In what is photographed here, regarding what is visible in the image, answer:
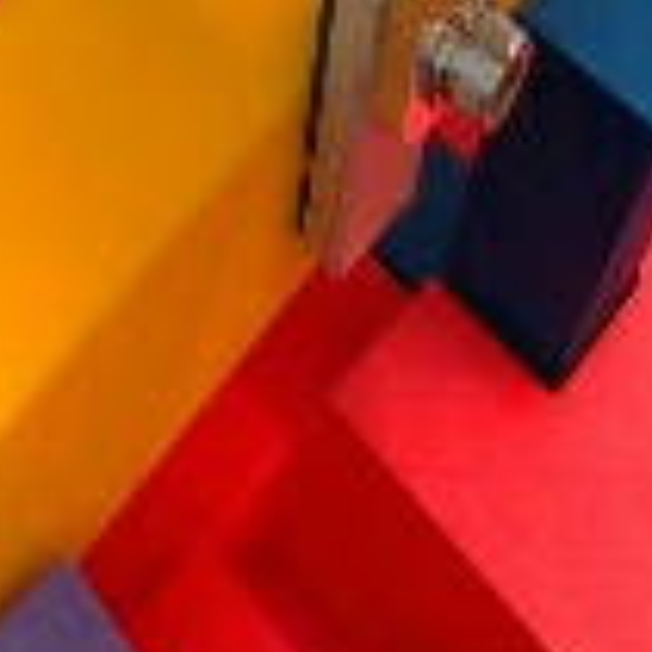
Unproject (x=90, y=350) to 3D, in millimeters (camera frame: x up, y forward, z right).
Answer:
(-2, 103, -26)

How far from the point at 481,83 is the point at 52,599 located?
67 mm

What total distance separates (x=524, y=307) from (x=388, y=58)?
99 millimetres

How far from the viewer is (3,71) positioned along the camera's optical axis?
11.4 cm

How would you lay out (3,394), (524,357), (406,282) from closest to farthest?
(3,394) → (524,357) → (406,282)

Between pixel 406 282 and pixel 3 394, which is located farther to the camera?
pixel 406 282

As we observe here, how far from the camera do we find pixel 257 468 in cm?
20.2

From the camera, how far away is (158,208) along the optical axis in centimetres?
10.8

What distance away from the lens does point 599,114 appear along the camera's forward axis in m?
0.170

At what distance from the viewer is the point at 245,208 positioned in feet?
0.393

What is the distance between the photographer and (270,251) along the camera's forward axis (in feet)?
0.434

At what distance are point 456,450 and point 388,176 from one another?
77 mm

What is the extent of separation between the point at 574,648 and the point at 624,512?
25 millimetres

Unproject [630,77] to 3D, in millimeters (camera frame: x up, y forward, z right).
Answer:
(31, 169, 50)

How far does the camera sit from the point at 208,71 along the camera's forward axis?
0.387 feet

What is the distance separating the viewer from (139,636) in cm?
17.3

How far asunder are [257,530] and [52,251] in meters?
0.120

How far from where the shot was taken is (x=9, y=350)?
98mm

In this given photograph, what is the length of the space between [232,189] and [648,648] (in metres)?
0.113

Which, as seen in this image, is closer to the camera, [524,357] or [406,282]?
[524,357]

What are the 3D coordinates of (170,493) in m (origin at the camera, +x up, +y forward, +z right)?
(-0.026, 0.197, -0.032)

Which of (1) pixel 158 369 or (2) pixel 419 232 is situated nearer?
(1) pixel 158 369

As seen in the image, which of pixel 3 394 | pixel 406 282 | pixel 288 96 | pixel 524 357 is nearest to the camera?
pixel 3 394
